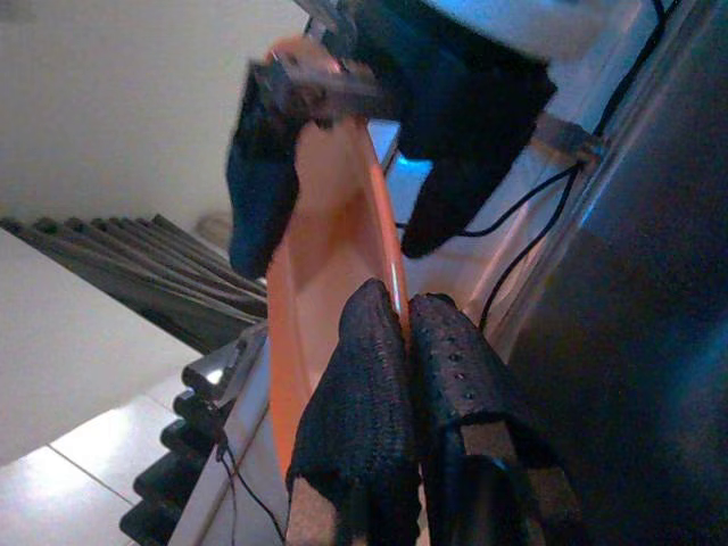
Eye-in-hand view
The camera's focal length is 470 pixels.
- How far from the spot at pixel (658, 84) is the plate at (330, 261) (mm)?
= 365
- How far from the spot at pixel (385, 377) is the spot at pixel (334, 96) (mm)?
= 91
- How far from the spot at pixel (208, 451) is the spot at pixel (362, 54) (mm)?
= 700
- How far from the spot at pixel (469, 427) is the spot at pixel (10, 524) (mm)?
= 1014
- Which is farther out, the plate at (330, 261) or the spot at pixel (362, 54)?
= plate at (330, 261)
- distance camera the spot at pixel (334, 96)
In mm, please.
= 128
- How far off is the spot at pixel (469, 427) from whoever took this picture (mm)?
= 61
